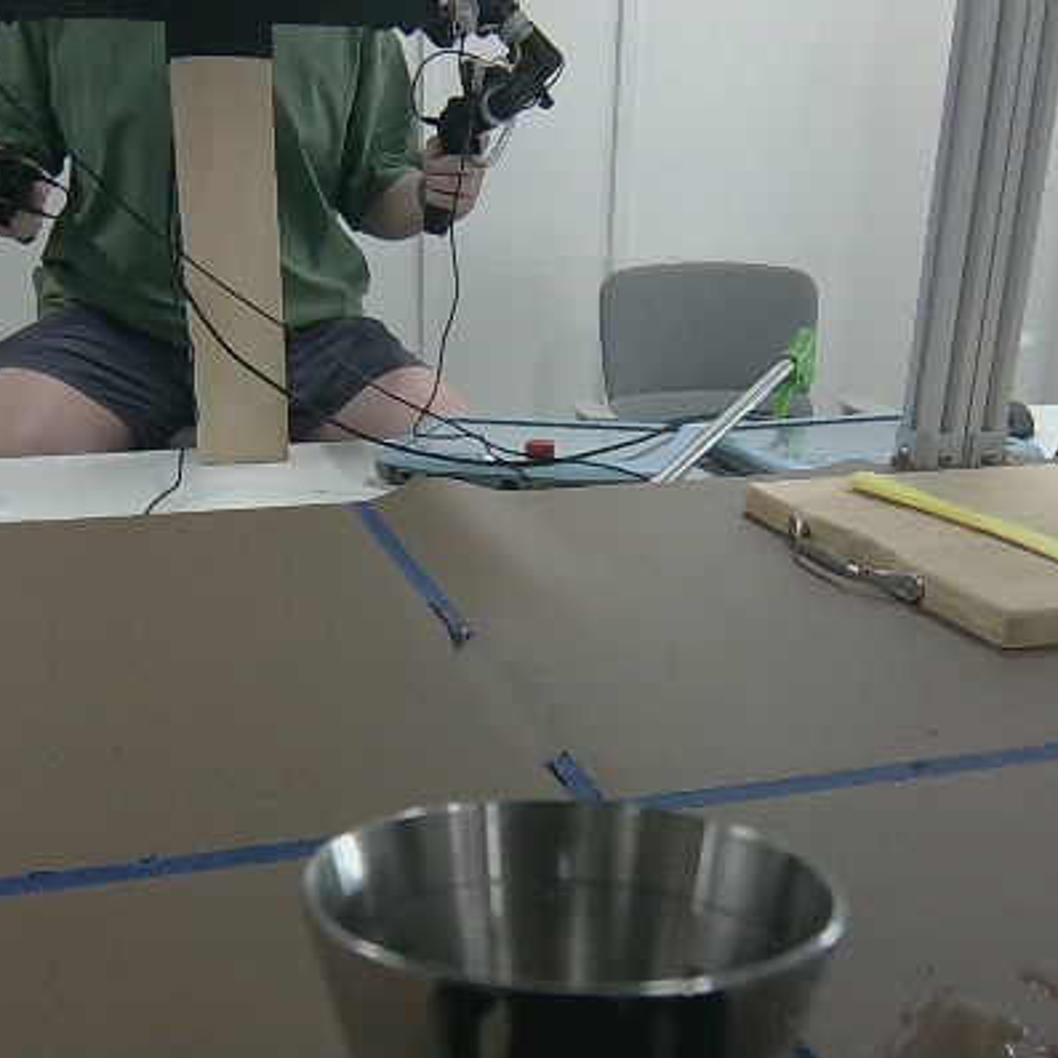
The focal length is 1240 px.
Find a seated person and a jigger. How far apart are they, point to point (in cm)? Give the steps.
Seated person: at (107, 201), depth ≈ 149.9 cm
Jigger: at (571, 1014), depth ≈ 15.0 cm
Offset in the image plane ≈ 72.3 cm
Depth offset = 149.9 - 15.0 = 134.9 cm
Total distance = √(offset in the image plane² + depth offset²) = √(72.3² + 134.9²) = 153.1 cm
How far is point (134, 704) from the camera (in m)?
0.461
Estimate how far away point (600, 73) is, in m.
2.555
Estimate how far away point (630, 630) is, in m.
0.536
